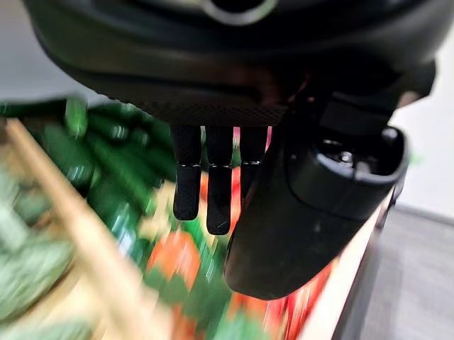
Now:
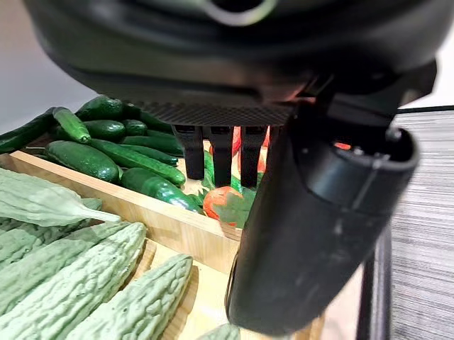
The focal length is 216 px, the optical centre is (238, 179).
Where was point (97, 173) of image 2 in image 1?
[68, 168]
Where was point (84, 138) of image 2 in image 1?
[80, 130]
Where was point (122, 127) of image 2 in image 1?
[126, 131]
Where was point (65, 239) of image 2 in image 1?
out of view
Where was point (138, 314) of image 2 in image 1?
out of view
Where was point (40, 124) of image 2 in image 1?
[52, 102]
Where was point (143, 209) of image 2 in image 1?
[76, 231]
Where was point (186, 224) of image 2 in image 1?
[105, 272]
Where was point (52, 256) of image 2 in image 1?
out of view
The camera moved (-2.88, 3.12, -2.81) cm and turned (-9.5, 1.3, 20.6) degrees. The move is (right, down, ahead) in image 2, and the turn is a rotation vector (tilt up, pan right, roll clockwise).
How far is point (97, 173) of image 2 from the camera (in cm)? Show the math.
Same point in image 1: (68, 168)
Lens distortion: small
Without the rotation = (68, 168) rotated by (9.5, -1.3, -20.6) degrees = (61, 195)
Disparity in x = 61 − 97 = -36 px
Pixels from centre = 61 − 238 = -177 px
Depth = (focal length × move right − pixels from centre × move ahead) / disparity = (216 × (-2.88) − (-177) × (-2.81)) / (-36) = (-622.08 − 497.37) / (-36) = -1119.45 / (-36) = 31.1 cm
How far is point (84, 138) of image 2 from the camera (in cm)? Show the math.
Same point in image 1: (80, 130)
Lens distortion: small
Without the rotation = (80, 130) rotated by (9.5, -1.3, -20.6) degrees = (53, 154)
Disparity in x = 53 − 84 = -31 px
Pixels from centre = 53 − 238 = -185 px
Depth = (focal length × move right − pixels from centre × move ahead) / disparity = (216 × (-2.88) − (-185) × (-2.81)) / (-31) = (-622.08 − 519.85) / (-31) = -1141.93 / (-31) = 36.8 cm
